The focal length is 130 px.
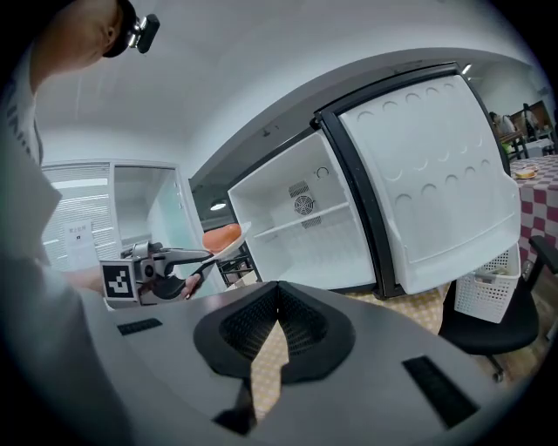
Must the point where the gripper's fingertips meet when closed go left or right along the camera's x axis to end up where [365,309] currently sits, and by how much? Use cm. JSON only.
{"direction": "right", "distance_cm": 5.6}

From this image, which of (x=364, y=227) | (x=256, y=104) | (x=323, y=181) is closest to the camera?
(x=364, y=227)

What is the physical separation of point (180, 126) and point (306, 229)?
2681 mm

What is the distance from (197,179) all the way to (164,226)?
0.840 m

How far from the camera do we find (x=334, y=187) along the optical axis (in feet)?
1.485

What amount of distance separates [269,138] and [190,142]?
5.114ft

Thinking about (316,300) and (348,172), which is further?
(348,172)

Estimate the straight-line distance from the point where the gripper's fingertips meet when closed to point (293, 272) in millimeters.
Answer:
438

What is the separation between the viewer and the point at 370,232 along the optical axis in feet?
0.741

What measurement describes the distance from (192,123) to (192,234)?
1739 mm

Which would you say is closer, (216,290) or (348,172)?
(348,172)

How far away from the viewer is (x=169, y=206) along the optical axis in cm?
150.1

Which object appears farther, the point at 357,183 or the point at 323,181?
the point at 323,181

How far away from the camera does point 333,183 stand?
0.450 metres

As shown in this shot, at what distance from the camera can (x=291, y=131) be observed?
8.054 ft

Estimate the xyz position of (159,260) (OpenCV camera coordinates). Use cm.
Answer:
(-19.5, 6.4, 16.5)

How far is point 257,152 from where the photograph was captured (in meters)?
2.796

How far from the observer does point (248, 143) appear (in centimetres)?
241.9

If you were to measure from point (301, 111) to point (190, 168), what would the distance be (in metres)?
2.132

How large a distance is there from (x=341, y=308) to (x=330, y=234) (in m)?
0.454

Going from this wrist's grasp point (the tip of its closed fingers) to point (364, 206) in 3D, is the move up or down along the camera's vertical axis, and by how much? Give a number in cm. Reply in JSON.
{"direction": "up", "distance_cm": 8.0}

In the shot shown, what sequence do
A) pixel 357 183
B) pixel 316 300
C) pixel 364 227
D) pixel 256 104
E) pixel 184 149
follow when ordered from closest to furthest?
pixel 316 300 → pixel 357 183 → pixel 364 227 → pixel 256 104 → pixel 184 149

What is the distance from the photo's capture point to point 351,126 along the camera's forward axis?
7.61 inches

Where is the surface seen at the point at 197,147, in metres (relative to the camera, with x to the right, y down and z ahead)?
(-1.161, -1.028, 1.532)

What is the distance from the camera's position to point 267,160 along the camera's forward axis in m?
0.342

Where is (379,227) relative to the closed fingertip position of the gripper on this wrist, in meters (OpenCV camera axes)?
(0.192, -0.040, 0.105)

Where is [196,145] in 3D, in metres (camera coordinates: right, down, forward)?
(-1.187, -1.065, 1.538)
